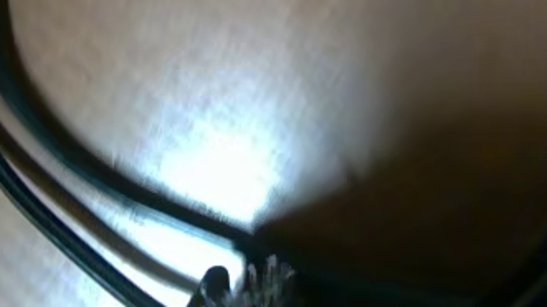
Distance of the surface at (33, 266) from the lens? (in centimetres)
I'd estimate 11.6 centimetres.
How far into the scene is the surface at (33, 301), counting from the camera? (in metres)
0.118 metres.
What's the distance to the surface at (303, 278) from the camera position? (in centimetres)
Approximately 10.3 centimetres.
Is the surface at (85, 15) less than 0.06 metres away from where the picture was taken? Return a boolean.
false
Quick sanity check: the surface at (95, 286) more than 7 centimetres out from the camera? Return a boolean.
true
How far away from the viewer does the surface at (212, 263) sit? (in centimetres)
It's about 10.7 centimetres away.
